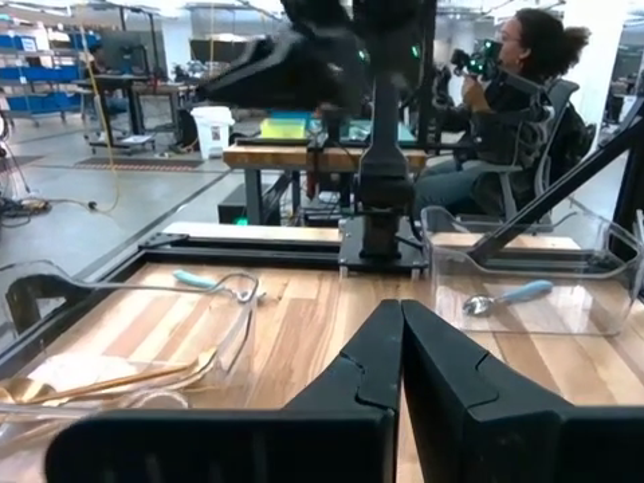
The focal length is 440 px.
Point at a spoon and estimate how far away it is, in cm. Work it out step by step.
Location: (476, 307)
Opposite edges: (463, 309), (552, 287)
Size in the image = √((552 − 463)² + (309 − 287)²) = 92 px
True size ≈ 10.6 cm
Distance from the camera = focal length × true size ÷ size in the image = 440 × 10.6 ÷ 92 = 50.7 cm
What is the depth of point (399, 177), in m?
0.620
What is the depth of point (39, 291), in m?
0.497
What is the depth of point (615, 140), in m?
0.583
